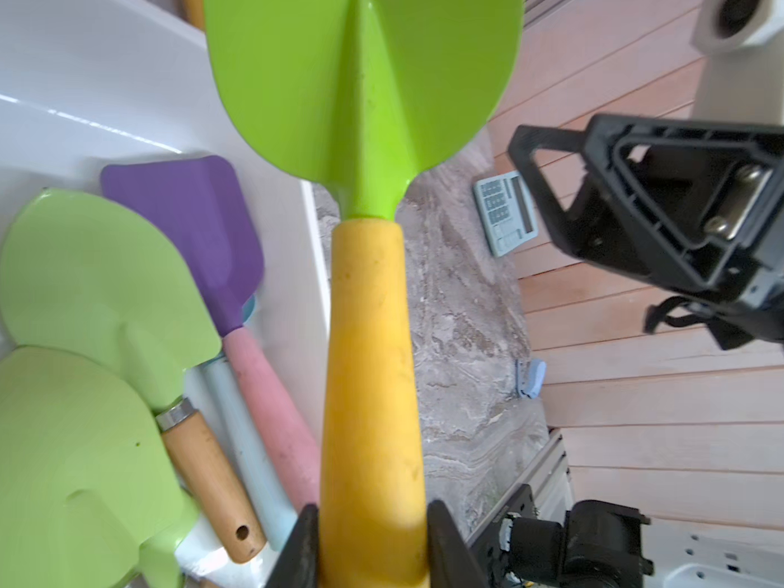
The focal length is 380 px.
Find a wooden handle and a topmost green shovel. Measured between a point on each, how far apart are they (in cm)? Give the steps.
Wooden handle: pixel (192, 444), depth ≈ 19.0 cm
Topmost green shovel: pixel (363, 57), depth ≈ 8.6 cm
Difference across the image ≈ 14.9 cm
Depth difference = 19.0 - 8.6 = 10.4 cm
Straight-line distance = √(difference across the image² + depth difference²) = √(14.9² + 10.4²) = 18.2 cm
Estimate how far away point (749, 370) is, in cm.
55.1
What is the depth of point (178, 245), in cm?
20.3
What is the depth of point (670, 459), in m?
0.618
